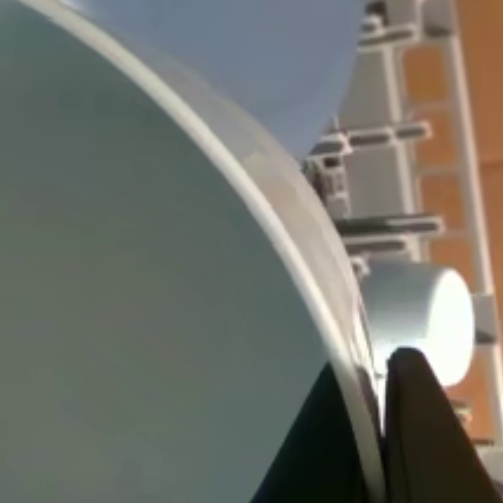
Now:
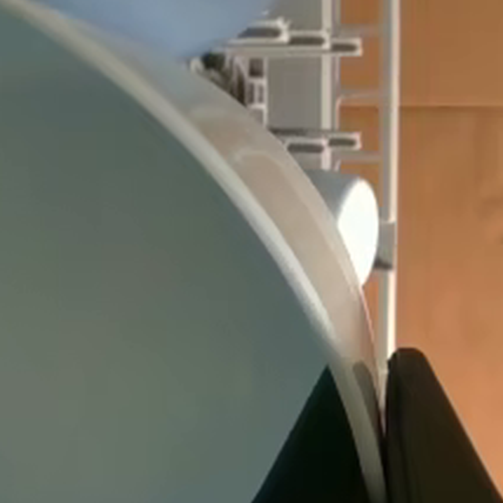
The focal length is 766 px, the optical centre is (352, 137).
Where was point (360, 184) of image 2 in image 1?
[450, 272]
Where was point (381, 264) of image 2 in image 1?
[484, 338]
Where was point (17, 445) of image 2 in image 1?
out of view
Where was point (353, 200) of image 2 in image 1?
[445, 295]
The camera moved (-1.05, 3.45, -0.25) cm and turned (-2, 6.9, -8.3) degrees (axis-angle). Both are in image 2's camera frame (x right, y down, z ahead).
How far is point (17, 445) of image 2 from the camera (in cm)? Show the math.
Match in image 1: out of view, so can't triangulate
Estimated depth ≈ 13.4 cm
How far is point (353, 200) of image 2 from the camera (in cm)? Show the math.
Match in image 1: (445, 295)
Lens distortion: small
Without the rotation = (445, 295) rotated by (2, -6.9, 8.3) degrees = (331, 272)
Disparity in y = 272 - 200 = 72 px
Pixels from centre = 272 - 137 = 135 px
Depth = (focal length * move down - pixels from centre * move ahead) / disparity = (766 * 3.45 - 135 * (-0.25)) / 72 = (2642.7 - (-33.75)) / 72 = 2676.45 / 72 = 37.2 cm
